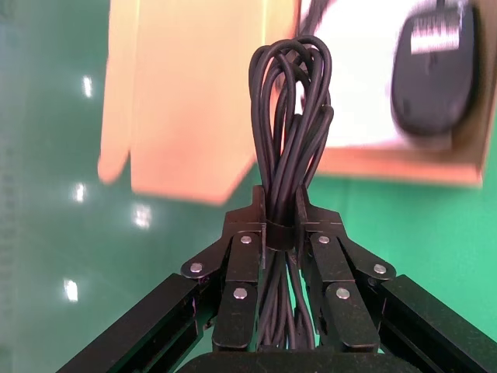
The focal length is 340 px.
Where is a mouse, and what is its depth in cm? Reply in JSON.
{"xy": [432, 78], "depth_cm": 24.8}
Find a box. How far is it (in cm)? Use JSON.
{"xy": [406, 166], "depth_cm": 26.7}
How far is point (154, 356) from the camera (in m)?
0.086
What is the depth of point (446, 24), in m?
0.241
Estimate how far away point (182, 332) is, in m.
0.096
